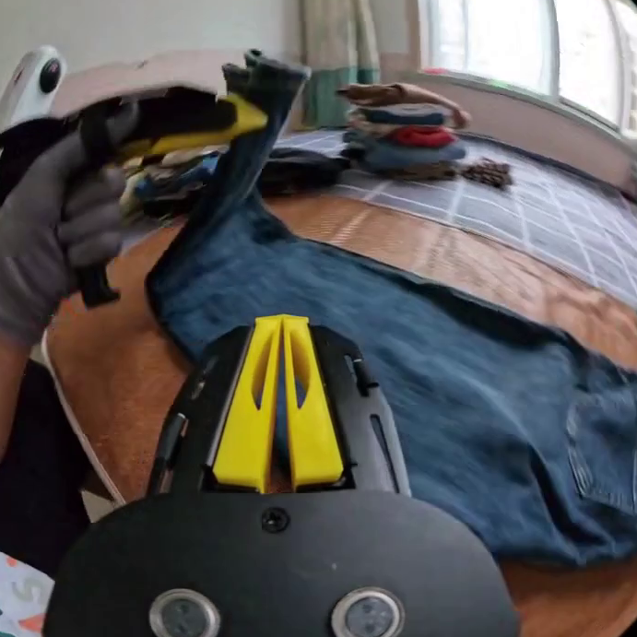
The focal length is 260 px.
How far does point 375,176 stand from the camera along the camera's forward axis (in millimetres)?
1072

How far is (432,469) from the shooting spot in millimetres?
285

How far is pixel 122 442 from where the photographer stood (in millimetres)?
328

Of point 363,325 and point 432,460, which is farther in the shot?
point 363,325

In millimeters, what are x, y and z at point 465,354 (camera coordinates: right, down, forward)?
(269, 62, 430)

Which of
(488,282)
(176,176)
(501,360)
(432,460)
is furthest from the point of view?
(176,176)

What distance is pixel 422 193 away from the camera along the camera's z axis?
948mm

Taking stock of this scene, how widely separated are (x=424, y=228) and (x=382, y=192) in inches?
11.43

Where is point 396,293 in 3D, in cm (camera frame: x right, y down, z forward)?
(16.4, -5.3, 53.2)

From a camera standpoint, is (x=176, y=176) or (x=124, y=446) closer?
(x=124, y=446)

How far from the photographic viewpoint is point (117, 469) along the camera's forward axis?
29.8 centimetres

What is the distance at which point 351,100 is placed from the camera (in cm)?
103.7

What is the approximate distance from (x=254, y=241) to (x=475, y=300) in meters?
0.532

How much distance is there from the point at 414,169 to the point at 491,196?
0.383 m

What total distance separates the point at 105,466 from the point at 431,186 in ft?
4.526

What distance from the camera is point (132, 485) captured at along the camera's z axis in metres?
0.285

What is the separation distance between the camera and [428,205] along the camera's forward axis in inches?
34.26

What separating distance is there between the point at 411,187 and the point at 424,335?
0.809 m

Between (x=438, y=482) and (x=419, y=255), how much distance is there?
0.550 meters

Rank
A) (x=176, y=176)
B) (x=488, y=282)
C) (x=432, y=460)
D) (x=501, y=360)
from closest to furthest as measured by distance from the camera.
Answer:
(x=432, y=460)
(x=501, y=360)
(x=488, y=282)
(x=176, y=176)

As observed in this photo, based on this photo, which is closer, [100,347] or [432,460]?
[432,460]

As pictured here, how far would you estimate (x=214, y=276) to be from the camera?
1.807 feet

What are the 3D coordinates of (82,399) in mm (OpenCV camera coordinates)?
(-474, 162, 372)
